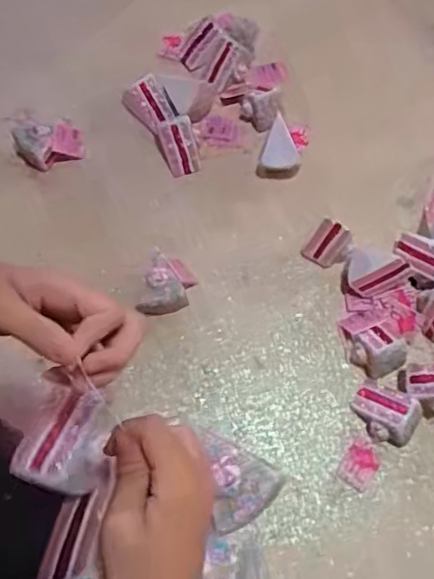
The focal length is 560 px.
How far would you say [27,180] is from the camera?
2.994 feet

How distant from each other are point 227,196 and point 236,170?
44 millimetres

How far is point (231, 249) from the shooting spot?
0.867 m

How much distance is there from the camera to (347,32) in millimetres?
1043

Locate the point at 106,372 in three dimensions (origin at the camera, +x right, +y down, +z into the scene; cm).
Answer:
(-6.8, 5.1, 36.2)

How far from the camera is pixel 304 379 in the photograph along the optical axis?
2.593ft

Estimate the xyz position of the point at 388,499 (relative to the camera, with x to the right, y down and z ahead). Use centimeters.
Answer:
(22.3, 27.0, 73.7)

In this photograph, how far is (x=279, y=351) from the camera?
80.0 cm

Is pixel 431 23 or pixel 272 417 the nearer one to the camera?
pixel 272 417

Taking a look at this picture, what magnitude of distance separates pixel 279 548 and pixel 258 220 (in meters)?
0.456

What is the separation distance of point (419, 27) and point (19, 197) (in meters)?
0.763

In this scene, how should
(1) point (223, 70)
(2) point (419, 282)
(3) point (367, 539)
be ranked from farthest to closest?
(1) point (223, 70)
(2) point (419, 282)
(3) point (367, 539)

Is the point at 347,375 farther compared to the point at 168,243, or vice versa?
the point at 168,243

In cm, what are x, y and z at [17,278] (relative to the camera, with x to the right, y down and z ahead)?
(-12.2, -0.7, 35.7)

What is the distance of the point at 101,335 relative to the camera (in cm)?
35.4

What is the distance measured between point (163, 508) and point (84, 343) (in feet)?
0.348

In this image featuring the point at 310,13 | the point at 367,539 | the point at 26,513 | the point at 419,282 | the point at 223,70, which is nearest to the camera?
the point at 26,513

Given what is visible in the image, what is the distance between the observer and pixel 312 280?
837mm

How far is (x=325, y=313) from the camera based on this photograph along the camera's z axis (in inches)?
32.07

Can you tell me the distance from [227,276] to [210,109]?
0.932ft

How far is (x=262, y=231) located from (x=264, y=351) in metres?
0.191

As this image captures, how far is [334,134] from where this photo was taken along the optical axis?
3.055 feet

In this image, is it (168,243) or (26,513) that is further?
(168,243)
